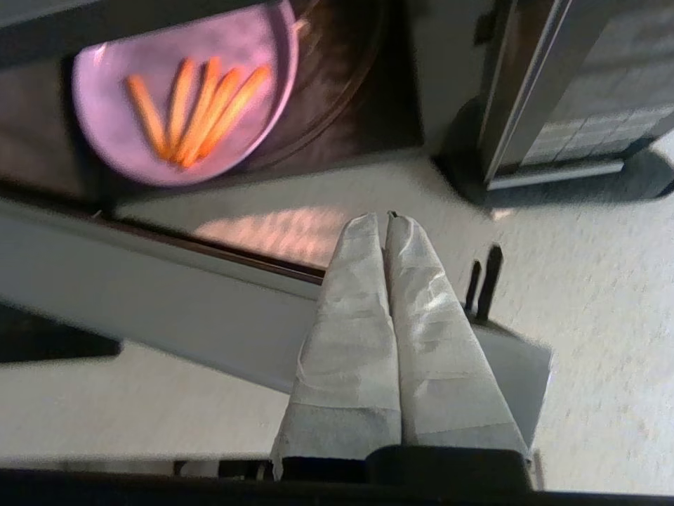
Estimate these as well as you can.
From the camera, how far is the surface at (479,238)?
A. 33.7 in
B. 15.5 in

B

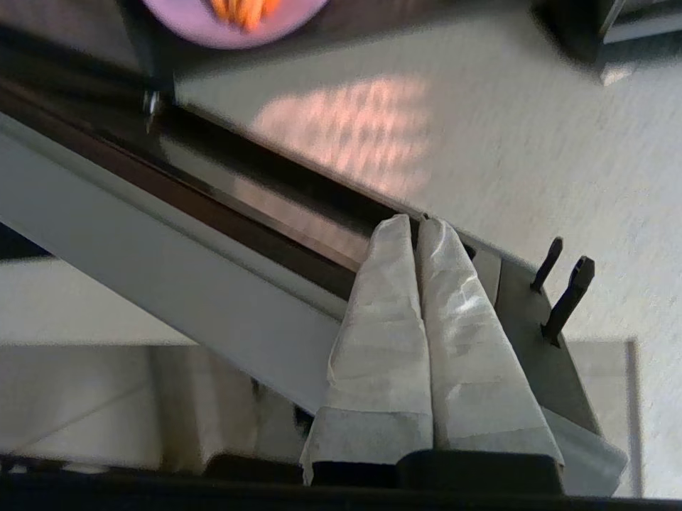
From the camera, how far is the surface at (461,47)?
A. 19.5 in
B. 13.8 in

B

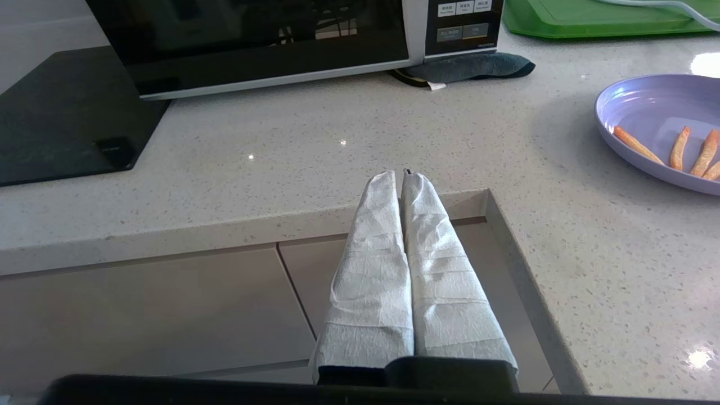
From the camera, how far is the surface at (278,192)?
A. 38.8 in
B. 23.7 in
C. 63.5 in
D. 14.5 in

D

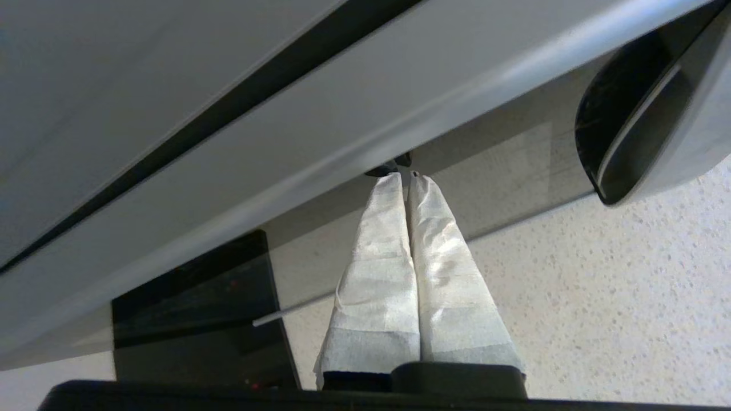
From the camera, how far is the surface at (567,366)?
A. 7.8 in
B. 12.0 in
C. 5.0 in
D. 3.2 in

B

